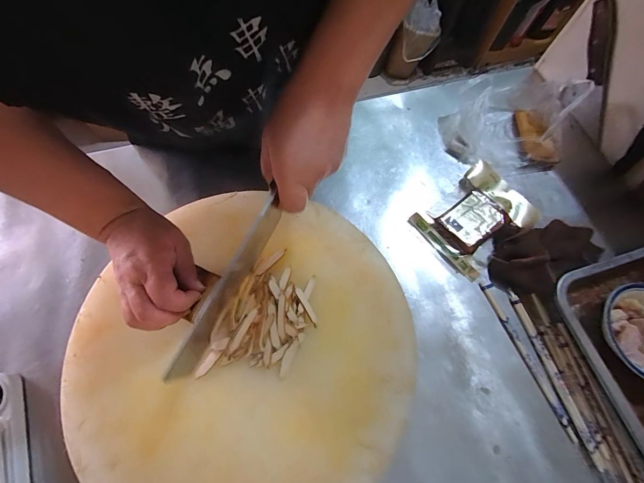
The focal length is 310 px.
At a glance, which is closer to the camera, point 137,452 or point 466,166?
point 137,452

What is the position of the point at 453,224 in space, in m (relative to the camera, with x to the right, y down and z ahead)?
(0.207, -0.026, 0.485)

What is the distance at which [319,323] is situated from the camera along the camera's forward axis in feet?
1.256

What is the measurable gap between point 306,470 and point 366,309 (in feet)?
0.598

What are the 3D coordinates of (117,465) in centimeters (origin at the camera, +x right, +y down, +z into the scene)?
(-21.1, 23.1, 31.4)

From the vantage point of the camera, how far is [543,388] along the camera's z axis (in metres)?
0.419

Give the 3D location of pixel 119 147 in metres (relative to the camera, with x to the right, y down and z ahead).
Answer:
(-0.359, -0.166, 0.536)

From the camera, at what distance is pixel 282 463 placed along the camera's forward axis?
32.5 cm

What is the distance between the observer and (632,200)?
1.782ft

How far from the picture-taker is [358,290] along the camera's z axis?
0.396m

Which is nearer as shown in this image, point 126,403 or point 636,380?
point 126,403

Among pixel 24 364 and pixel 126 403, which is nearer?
pixel 126 403

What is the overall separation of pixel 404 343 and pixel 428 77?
177.8cm

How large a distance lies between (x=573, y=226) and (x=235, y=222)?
0.535 meters

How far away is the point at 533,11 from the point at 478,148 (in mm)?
1519

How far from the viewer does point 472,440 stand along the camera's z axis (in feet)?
1.280

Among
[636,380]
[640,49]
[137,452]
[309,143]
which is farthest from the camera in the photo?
[640,49]

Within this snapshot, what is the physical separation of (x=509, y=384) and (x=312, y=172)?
0.389m

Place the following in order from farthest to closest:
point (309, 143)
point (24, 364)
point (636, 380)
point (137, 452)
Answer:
point (636, 380)
point (24, 364)
point (137, 452)
point (309, 143)

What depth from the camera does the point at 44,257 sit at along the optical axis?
45.3 centimetres

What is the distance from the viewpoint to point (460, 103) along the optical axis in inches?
22.49

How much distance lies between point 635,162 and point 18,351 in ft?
3.235

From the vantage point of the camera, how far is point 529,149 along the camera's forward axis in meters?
0.538
